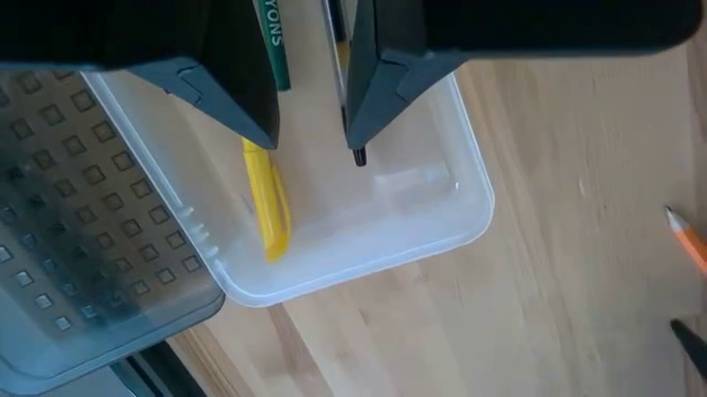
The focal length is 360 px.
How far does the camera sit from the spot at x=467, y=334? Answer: The spot at x=467, y=334 sits 21.7cm from the camera.
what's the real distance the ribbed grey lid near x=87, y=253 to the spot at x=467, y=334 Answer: The direct distance between the ribbed grey lid near x=87, y=253 and the spot at x=467, y=334 works out to 22.7cm.
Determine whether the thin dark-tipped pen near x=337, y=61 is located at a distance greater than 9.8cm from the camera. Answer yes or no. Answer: Yes
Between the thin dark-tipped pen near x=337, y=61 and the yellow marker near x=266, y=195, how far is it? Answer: The direct distance between the yellow marker near x=266, y=195 and the thin dark-tipped pen near x=337, y=61 works out to 7.4cm.
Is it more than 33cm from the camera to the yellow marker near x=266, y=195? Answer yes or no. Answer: No
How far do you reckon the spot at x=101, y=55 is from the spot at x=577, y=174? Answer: Straight-line distance, the spot at x=101, y=55 to the spot at x=577, y=174: 19.1cm.
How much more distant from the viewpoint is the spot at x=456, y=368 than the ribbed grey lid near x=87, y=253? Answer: The depth of the spot at x=456, y=368 exceeds that of the ribbed grey lid near x=87, y=253 by 3.0cm.
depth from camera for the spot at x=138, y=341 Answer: Measured from the camera, the spot at x=138, y=341 is 19.7cm away.
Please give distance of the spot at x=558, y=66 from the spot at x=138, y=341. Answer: In the real scene, the spot at x=558, y=66 and the spot at x=138, y=341 are separated by 25.2cm, point to point.
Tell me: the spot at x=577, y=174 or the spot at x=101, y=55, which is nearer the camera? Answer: Of the spot at x=577, y=174 and the spot at x=101, y=55, the one in front from the camera's view is the spot at x=101, y=55.
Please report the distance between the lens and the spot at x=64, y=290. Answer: The spot at x=64, y=290 sits 20.4cm from the camera.
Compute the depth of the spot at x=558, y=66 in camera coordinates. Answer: In camera coordinates, the spot at x=558, y=66 has a depth of 15.3cm.
